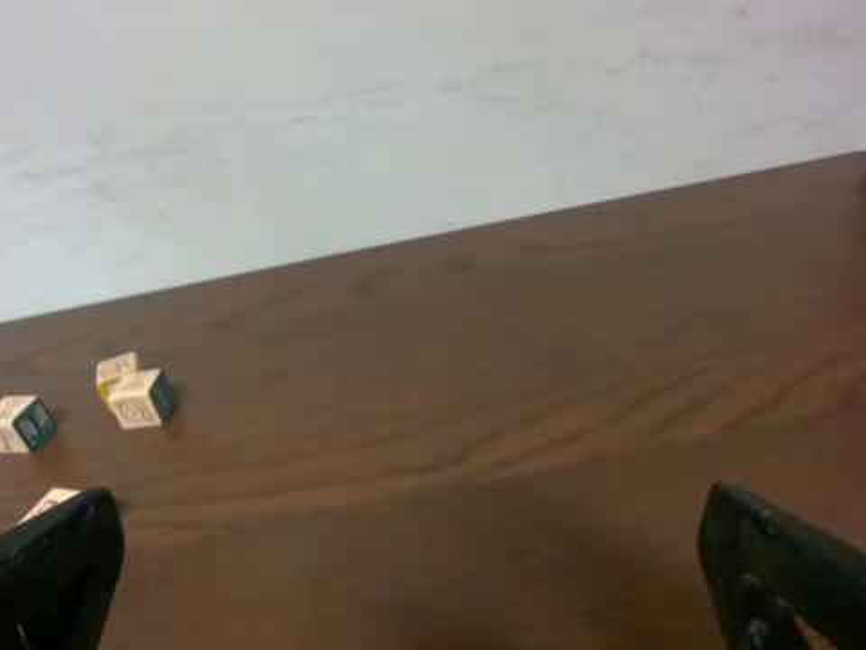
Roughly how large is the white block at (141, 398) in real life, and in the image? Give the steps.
Real size ≈ 3.7 cm
Edges: (133, 376), (152, 425)
Size in pixels = √((152 - 133)² + (425 - 376)²) = 53 px
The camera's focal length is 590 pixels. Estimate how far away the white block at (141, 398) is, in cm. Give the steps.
Distance from the camera = focal length · real size / size in pixels = 590 · 3.7 / 53 = 41.2 cm
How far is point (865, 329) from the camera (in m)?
0.373
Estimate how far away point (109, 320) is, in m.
0.569
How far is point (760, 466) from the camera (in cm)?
29.6
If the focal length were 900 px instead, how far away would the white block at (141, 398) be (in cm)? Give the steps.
Distance from the camera = focal length · real size / size in pixels = 900 · 3.7 / 53 = 62.8 cm
